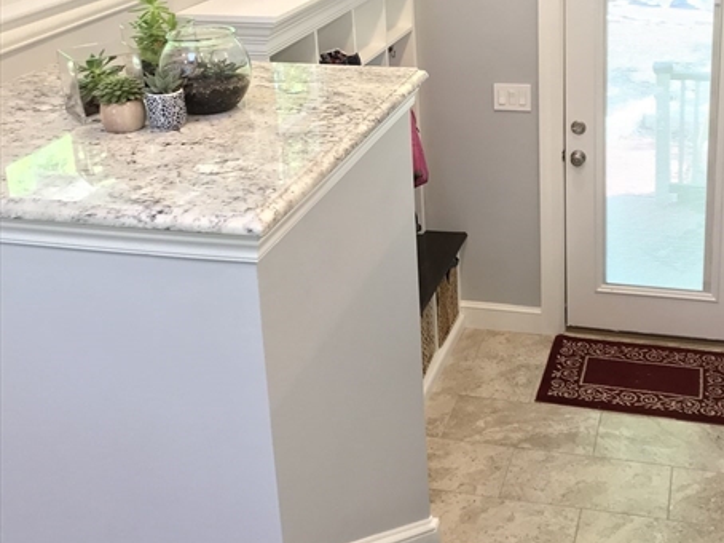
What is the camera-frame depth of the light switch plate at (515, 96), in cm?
449.5
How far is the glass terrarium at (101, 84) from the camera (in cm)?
195.6
